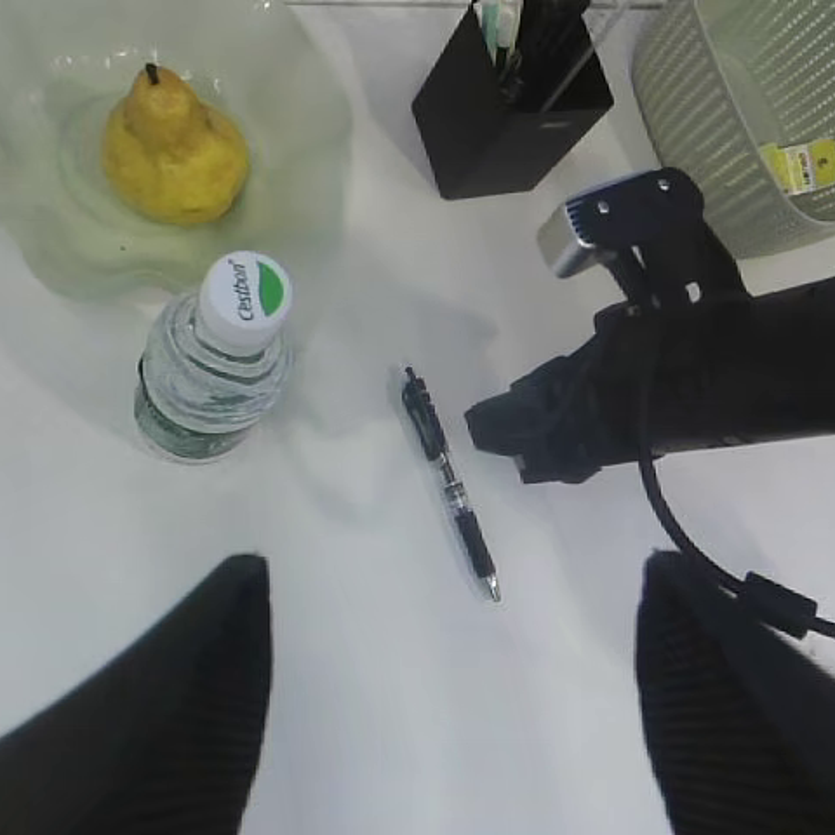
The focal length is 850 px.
1. my fingertips and the black pen holder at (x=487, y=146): how far apart?
The black pen holder lies roughly 43.0 cm from the fingertips.
2. The bottle — how far ahead of the fingertips along the approach axis?
Depth-wise, along the approach, the bottle lies in front of the fingers by 21.3 cm.
3. Fingertips to the yellow pear: how far?
The yellow pear sits 37.8 cm from the gripper's fingertips.
4. Where does the bottle sit laterally compared with the fingertips?
Measured left/right from the fingertips, the bottle sits 9.2 cm to the left.
